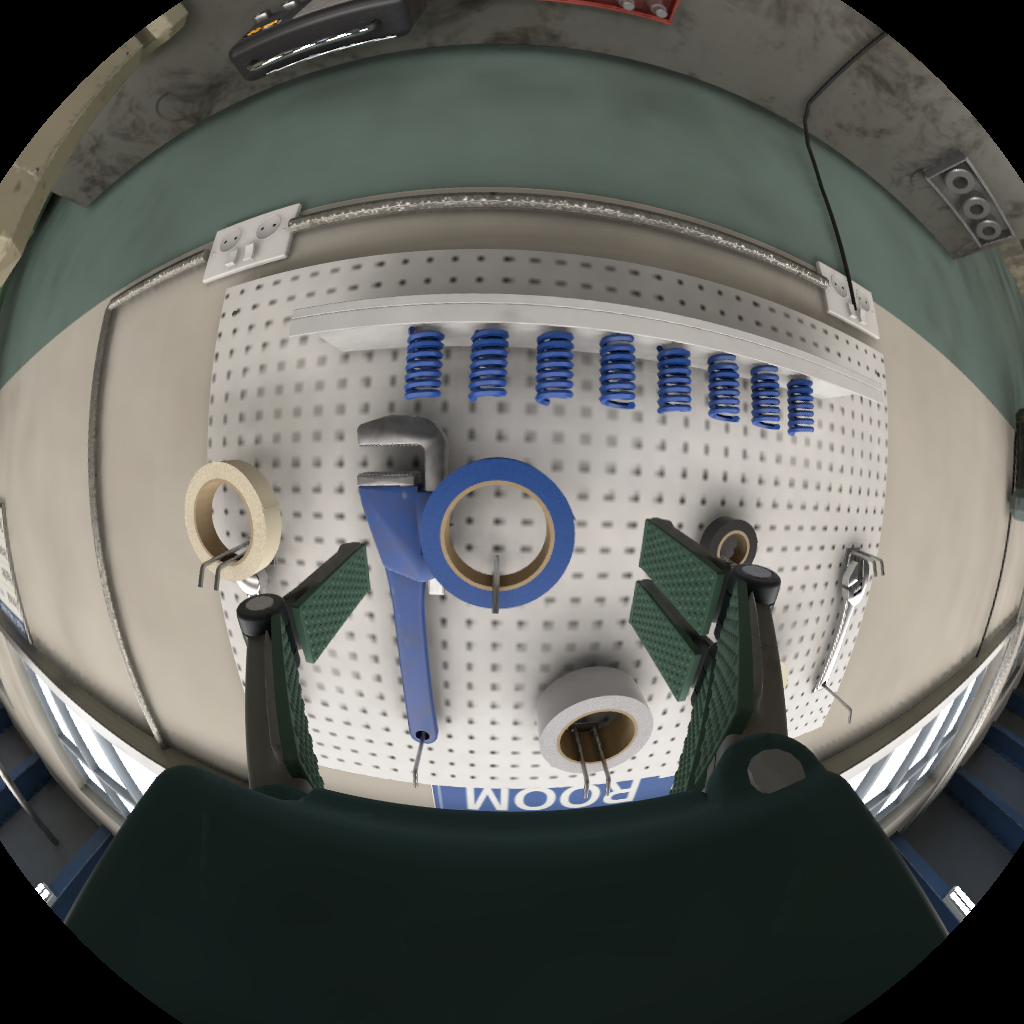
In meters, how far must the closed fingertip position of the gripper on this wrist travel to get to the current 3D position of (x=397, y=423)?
0.170

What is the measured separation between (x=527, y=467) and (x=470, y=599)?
10.7cm

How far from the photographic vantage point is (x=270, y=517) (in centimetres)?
27.0

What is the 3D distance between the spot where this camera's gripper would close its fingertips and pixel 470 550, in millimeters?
164

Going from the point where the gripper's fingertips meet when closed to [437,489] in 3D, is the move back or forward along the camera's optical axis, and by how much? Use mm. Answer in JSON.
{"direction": "forward", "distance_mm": 80}

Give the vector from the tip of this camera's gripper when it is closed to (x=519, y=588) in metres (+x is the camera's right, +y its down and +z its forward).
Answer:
(0.010, 0.024, 0.095)

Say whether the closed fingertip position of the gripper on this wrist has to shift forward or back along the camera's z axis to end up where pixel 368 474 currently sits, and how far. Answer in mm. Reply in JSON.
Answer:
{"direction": "forward", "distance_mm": 110}

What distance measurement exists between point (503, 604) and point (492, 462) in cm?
10.6

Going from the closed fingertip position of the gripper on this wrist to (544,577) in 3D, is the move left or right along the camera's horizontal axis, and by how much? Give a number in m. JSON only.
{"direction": "right", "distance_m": 0.028}

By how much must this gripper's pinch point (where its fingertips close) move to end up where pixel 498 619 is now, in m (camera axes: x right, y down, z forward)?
(-0.009, 0.071, 0.171)

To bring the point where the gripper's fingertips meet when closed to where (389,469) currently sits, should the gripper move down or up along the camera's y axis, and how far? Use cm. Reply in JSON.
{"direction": "up", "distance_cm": 7.2}

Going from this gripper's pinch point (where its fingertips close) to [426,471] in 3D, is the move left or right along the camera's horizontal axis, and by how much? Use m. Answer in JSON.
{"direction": "left", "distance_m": 0.063}

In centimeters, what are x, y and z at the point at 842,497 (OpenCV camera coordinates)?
(42.7, -1.9, 33.8)

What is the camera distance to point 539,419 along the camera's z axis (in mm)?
319

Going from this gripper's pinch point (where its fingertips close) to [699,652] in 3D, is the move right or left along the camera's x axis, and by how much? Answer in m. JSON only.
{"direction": "right", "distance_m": 0.076}

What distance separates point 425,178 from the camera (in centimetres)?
29.5

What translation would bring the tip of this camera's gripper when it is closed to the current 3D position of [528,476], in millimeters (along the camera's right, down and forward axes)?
(16, -57, 80)

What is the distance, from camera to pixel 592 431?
0.321 metres

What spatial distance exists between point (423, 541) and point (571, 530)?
10.7cm

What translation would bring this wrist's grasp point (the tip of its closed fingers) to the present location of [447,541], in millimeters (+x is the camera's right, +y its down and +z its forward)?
(-44, -11, 98)
